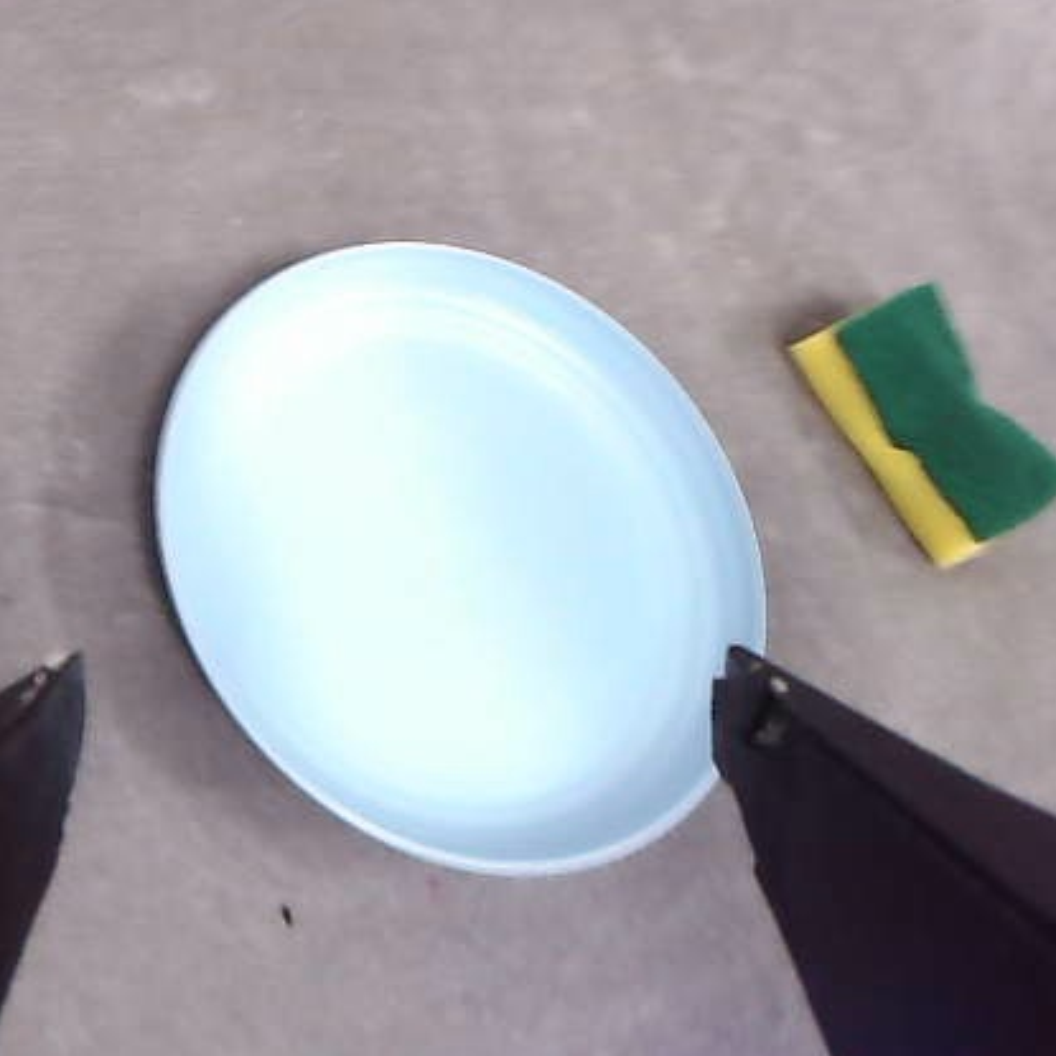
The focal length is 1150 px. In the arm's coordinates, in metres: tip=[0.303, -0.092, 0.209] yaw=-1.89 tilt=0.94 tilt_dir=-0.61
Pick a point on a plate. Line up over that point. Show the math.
Plate: pixel (461, 545)
Spot straight below the gripper: (112, 962)
Gap right in the image ≈ 0.093 m
Gap up in the image ≈ 0.123 m
Image right, in the arm's axes = (cos(yaw), sin(yaw)) = (cos(-1.89), sin(-1.89)) = (-0.314, -0.949)
Image up, in the arm's axes = (-sin(yaw), cos(yaw)) = (0.949, -0.314)
Move = gap right * image right + gap up * image up = 0.093 * (-0.314, -0.949) + 0.123 * (0.949, -0.314) = (0.088, -0.127) m
Goal = tip + move = (0.303, -0.092) + (0.088, -0.127) = (0.391, -0.219) m
Length of the move = sqrt(0.088^2 + (-0.127)^2) = 0.155 m
Lined up already (within 0.02 m)? 0.155 >= 0.02, so no
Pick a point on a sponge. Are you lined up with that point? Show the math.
Sponge: pixel (963, 474)
Spot straight below the gripper: (112, 962)
Gap right in the image ≈ 0.289 m
Gap up in the image ≈ 0.176 m
Image right, in the arm's axes = (cos(yaw), sin(yaw)) = (cos(-1.89), sin(-1.89)) = (-0.314, -0.949)
Image up, in the arm's axes = (-sin(yaw), cos(yaw)) = (0.949, -0.314)
Move = gap right * image right + gap up * image up = 0.289 * (-0.314, -0.949) + 0.176 * (0.949, -0.314) = (0.076, -0.330) m
Goal = tip + move = (0.303, -0.092) + (0.076, -0.330) = (0.379, -0.422) m
Length of the move = sqrt(0.076^2 + (-0.330)^2) = 0.339 m
Lined up (within 0.02 m)? 0.339 >= 0.02, so no
